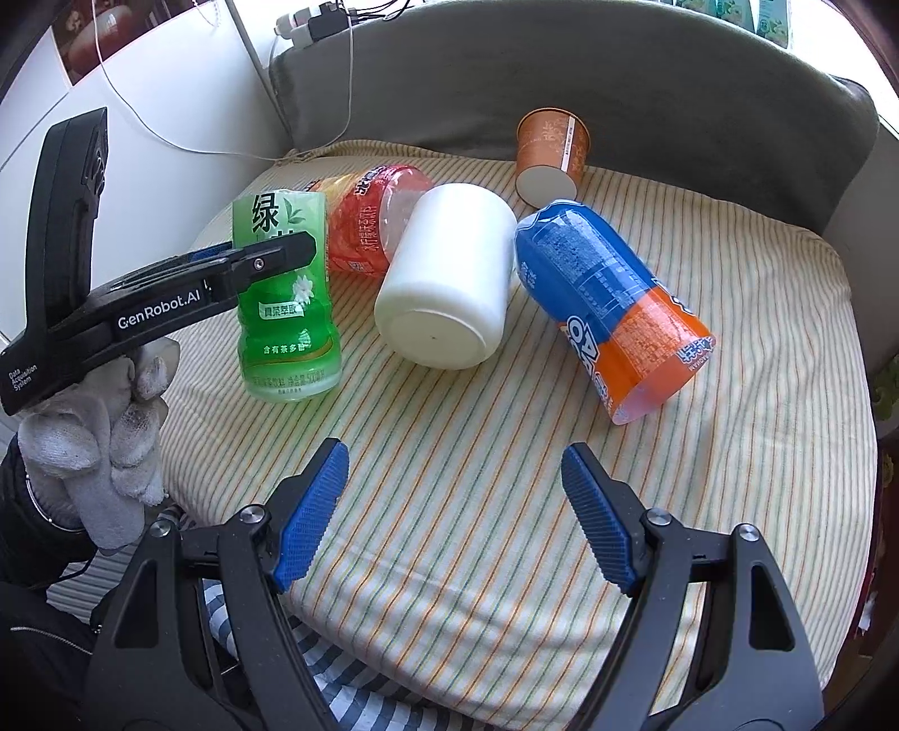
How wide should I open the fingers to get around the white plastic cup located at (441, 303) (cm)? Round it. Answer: Approximately 6 cm.
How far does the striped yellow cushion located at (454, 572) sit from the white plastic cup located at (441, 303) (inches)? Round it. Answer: Approximately 5 in.
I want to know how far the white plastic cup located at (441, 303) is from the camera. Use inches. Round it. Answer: Approximately 6 in.
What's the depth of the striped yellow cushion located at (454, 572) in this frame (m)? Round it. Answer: Approximately 0.15 m.
